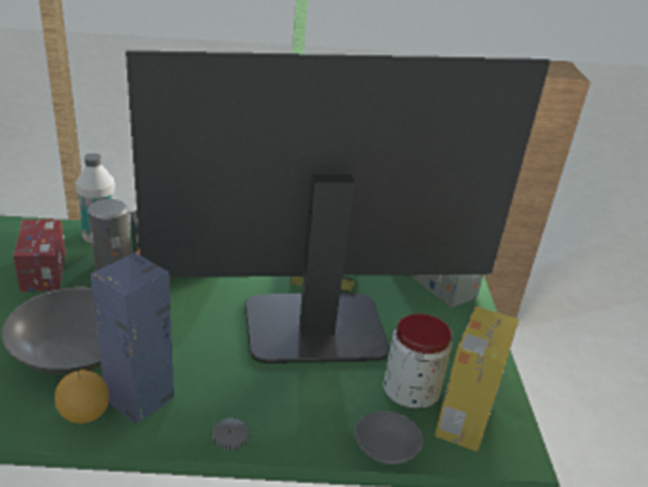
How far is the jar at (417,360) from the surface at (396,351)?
3.3 cm

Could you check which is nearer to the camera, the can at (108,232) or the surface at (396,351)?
the surface at (396,351)

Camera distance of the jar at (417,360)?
97.3 cm

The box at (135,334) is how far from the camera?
87.2 cm

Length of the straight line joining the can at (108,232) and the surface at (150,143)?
29.3 cm

